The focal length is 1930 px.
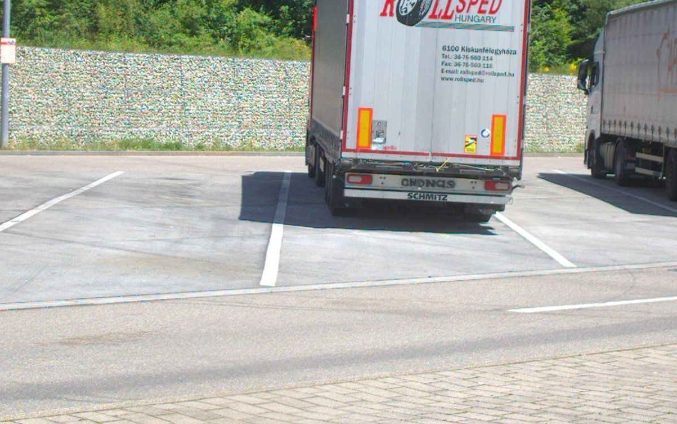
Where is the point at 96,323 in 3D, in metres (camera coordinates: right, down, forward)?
(-1.89, 0.86, 15.06)

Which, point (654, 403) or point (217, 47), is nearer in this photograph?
point (654, 403)

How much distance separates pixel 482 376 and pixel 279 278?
8940 millimetres

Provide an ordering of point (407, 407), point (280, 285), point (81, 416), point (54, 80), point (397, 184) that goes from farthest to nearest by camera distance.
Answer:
point (54, 80)
point (397, 184)
point (280, 285)
point (407, 407)
point (81, 416)

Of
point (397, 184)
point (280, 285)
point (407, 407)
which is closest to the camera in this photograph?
point (407, 407)

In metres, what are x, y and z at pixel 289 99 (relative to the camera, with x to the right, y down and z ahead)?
(-1.40, -3.21, 55.42)

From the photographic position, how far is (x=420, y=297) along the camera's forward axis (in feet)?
58.6

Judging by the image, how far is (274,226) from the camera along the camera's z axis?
86.5 ft

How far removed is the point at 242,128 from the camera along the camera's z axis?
53.9 m

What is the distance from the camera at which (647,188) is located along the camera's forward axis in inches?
1627

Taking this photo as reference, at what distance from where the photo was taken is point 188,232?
81.3 ft

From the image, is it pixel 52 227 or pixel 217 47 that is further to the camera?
pixel 217 47

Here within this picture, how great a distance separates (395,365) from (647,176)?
31.1 meters

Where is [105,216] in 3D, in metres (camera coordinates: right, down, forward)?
(-3.27, 0.07, 27.04)

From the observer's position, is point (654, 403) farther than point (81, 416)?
Yes

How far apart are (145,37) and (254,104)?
3.61 meters

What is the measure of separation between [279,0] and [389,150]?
33.3 metres

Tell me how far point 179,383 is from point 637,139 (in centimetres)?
3283

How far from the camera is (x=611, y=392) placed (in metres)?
10.5

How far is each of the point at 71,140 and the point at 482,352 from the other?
3746cm

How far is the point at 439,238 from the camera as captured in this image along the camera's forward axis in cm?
2642

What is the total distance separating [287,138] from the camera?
55148 millimetres

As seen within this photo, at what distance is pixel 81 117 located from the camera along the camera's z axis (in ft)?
164
